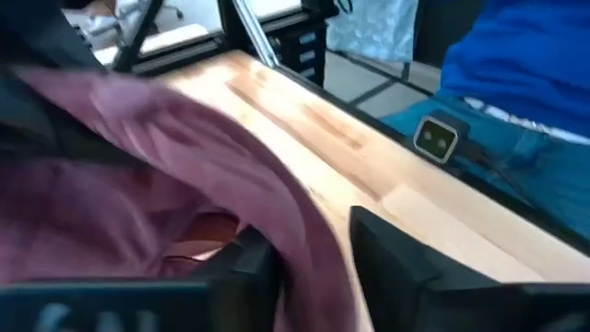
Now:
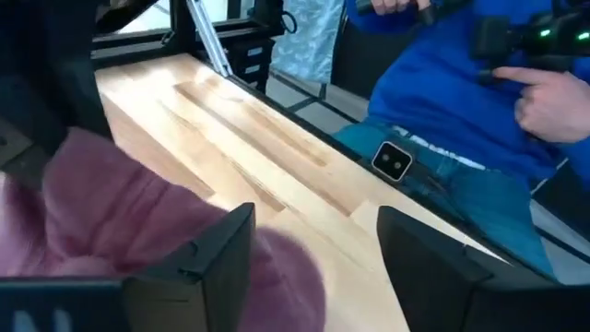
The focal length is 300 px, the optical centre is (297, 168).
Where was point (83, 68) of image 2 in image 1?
moved
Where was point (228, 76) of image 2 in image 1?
[274, 67]
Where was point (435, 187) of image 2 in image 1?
[490, 167]
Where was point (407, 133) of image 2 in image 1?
[481, 105]
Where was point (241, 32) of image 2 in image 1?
[293, 19]
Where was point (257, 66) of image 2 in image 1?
[312, 53]
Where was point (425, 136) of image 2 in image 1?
[504, 109]
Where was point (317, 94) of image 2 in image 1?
[399, 75]
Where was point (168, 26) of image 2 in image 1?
[220, 27]
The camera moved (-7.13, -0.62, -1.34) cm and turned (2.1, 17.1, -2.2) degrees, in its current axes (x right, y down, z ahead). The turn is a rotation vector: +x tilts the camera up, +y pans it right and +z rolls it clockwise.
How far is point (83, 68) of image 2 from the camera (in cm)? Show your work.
Same point in image 1: it moved, so can't triangulate
Depth ≈ 11.0 cm
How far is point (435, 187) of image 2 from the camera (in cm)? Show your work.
Same point in image 1: (490, 167)
Lens distortion: small
Without the rotation = (490, 167) rotated by (-2.1, -17.1, 2.2) degrees = (381, 182)
Disparity in x = 381 - 435 = -54 px
Pixels from centre = 381 - 297 = 84 px
Depth = (focal length * move right - pixels from centre * move ahead) / disparity = (300 * (-7.13) - 84 * (-1.34)) / (-54) = (-2139 - (-112.56)) / (-54) = -2026.44 / (-54) = 37.5 cm
